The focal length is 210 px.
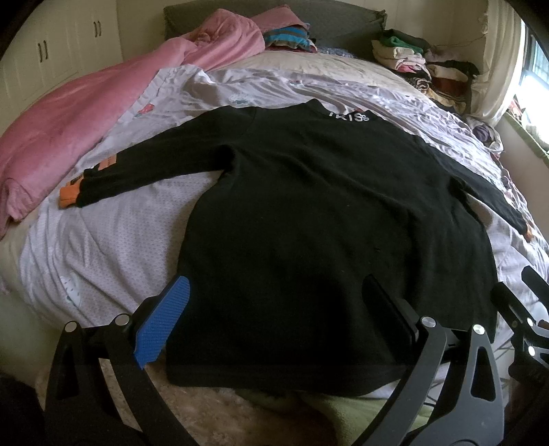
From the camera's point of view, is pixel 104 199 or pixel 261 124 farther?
pixel 261 124

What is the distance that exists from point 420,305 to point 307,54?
1.619 metres

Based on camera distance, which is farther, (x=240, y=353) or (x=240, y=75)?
(x=240, y=75)

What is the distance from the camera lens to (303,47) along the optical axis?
48.98 inches

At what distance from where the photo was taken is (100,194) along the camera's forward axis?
0.240 metres

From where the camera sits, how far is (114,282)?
6.41 inches

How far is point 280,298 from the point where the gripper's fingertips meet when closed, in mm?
47

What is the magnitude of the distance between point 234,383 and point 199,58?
3.419ft

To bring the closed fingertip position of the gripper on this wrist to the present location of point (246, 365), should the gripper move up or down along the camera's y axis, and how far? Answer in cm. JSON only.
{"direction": "down", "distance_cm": 8.1}

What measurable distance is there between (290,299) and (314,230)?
72mm

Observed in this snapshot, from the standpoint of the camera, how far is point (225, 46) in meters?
0.786

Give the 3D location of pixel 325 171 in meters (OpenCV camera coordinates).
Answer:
(0.068, -0.062, 0.266)

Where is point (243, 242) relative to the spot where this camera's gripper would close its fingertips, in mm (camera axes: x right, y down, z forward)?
(-27, -13, 60)

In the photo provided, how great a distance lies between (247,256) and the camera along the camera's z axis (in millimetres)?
183

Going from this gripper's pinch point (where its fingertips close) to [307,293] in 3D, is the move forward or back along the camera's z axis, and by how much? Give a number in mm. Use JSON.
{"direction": "forward", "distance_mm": 38}

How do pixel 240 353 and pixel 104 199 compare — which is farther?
pixel 104 199

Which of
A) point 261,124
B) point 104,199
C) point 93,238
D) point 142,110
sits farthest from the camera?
point 142,110

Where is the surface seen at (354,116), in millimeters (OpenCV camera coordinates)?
(165, -207, 374)

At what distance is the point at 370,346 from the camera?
139 mm

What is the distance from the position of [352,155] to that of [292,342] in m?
0.266

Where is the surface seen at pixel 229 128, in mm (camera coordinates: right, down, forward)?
(-71, -144, 312)

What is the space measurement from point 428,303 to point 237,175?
0.255m

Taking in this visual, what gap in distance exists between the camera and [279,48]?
4.093 feet

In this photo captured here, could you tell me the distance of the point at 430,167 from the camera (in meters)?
0.299

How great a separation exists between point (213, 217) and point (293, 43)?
1704 millimetres

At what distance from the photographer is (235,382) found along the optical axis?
0.130 meters

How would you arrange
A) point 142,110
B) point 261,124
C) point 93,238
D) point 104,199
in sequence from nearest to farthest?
1. point 93,238
2. point 104,199
3. point 261,124
4. point 142,110
